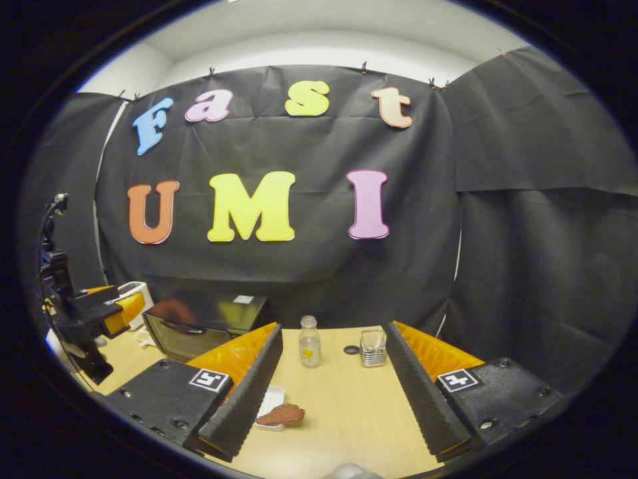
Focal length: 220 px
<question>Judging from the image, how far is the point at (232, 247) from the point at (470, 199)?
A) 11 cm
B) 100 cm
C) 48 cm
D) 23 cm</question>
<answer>B)</answer>
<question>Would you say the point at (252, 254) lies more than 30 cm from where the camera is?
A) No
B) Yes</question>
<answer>B)</answer>
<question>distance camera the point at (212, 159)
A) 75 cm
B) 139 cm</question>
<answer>A)</answer>
